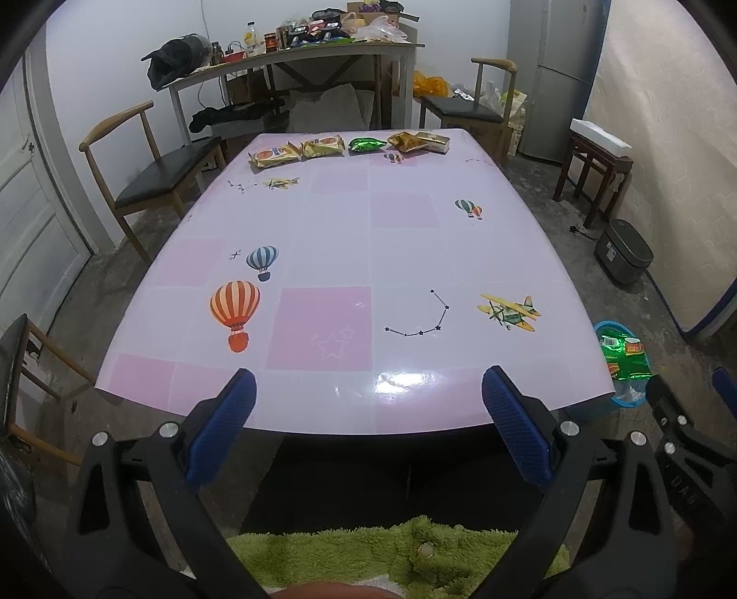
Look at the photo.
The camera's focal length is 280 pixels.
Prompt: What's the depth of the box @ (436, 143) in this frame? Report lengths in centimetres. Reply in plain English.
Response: The box @ (436, 143) sits about 53.5 cm away.

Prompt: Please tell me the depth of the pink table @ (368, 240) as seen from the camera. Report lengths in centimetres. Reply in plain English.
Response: Maybe 34.9 cm.

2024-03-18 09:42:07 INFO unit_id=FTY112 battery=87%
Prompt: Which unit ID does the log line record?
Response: The unit ID in the log line is FTY112.

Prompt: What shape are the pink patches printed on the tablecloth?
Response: Squares or rectangles

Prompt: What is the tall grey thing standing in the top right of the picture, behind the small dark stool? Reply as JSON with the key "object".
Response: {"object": "refrigerator"}

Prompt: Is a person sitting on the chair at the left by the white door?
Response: No, it's empty.

